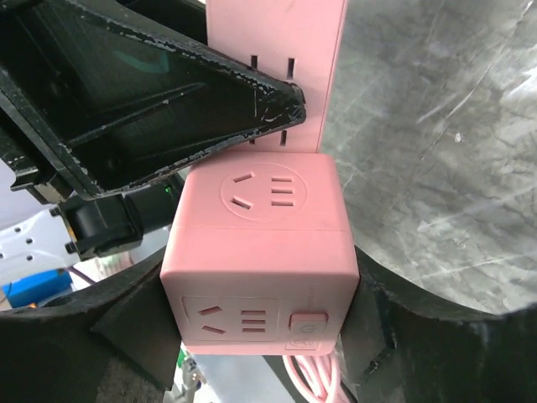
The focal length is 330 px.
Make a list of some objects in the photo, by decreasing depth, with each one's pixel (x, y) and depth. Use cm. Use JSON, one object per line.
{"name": "pink cable", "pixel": [322, 375], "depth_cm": 29.1}
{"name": "pink power strip", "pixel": [260, 256], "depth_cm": 9.7}

